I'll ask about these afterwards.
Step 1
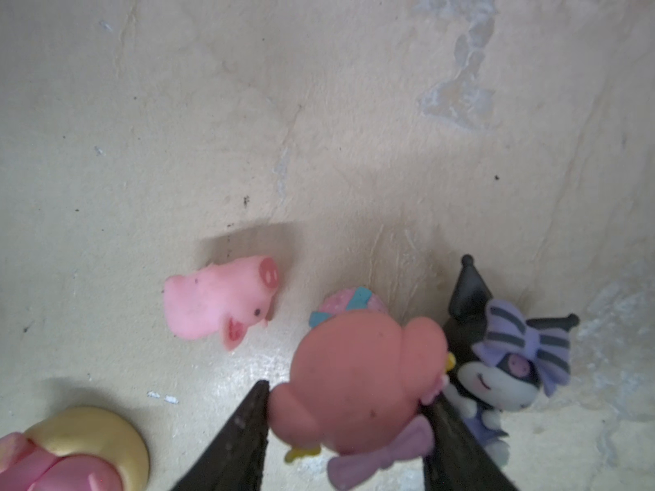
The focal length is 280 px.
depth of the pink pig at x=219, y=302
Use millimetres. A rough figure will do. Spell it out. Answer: one hundred four millimetres
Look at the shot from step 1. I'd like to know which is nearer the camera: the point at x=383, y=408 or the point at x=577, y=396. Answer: the point at x=383, y=408
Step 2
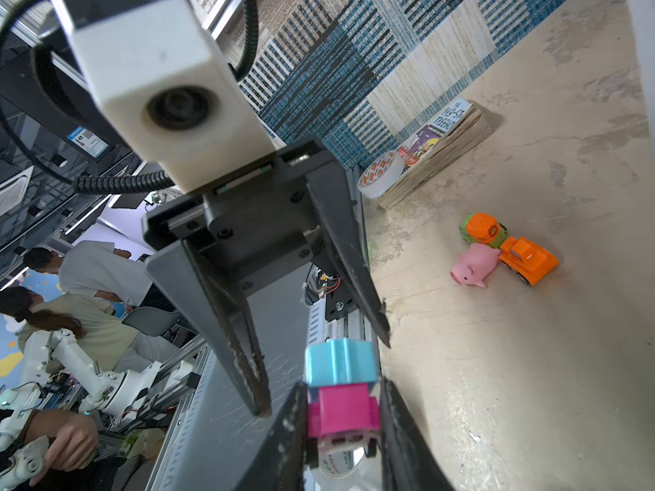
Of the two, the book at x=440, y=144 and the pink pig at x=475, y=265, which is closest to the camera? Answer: the pink pig
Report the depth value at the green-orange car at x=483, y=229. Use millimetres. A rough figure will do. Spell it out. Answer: two hundred seventy-one millimetres
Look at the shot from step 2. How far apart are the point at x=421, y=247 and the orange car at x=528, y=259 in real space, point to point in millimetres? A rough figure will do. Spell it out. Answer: one hundred forty-nine millimetres
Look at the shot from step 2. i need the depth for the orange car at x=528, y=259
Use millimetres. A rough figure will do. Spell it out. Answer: two hundred thirty-two millimetres
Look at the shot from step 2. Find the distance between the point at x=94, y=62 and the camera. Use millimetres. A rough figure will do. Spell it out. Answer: sixty-eight millimetres
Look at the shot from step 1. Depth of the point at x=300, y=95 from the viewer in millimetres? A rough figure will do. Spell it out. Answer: one hundred twenty-three millimetres
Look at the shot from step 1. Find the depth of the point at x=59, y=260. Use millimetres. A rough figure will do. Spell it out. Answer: one hundred forty-seven millimetres
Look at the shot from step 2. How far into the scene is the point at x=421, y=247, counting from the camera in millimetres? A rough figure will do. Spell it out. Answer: three hundred seventy-three millimetres
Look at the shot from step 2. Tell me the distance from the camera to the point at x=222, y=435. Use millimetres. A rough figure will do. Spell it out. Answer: four hundred eighty-seven millimetres
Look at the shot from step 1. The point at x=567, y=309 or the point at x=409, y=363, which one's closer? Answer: the point at x=409, y=363
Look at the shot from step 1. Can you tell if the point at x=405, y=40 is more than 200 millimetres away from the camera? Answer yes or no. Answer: no
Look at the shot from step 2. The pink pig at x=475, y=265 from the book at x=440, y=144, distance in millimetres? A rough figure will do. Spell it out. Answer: two hundred sixteen millimetres
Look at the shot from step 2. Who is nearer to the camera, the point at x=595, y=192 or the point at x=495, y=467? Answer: the point at x=495, y=467
